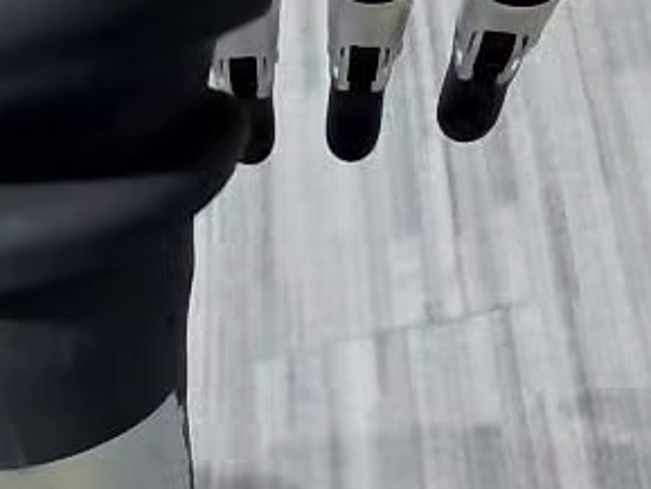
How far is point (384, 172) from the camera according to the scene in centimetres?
76.8

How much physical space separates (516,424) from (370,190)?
29.4cm

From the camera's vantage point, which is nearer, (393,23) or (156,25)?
(156,25)

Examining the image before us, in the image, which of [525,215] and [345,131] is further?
[525,215]

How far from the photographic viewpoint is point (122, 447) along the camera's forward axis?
0.220 ft

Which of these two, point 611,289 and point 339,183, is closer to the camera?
point 611,289

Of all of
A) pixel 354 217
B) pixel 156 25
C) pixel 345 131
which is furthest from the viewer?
pixel 354 217

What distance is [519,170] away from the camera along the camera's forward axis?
69.6cm

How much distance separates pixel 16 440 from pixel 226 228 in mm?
802

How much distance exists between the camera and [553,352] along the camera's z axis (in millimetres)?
616

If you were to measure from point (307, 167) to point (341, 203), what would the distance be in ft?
0.240

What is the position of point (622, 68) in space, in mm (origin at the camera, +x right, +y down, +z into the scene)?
(272, -161, 689)

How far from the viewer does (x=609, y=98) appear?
26.95 inches

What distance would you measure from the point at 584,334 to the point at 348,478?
9.89 inches

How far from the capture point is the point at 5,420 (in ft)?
0.198

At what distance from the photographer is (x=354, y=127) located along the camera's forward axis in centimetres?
19.2

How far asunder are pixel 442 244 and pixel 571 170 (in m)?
0.132

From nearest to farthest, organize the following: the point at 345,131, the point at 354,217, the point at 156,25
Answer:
the point at 156,25, the point at 345,131, the point at 354,217

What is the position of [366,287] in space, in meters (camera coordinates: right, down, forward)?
(0.041, 0.045, 0.726)

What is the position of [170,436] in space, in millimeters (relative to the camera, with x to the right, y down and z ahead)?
(-17, 21, 73)

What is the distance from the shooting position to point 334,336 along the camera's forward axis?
2.369ft

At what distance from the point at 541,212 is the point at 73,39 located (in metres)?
0.657

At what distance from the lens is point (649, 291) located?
0.604 m
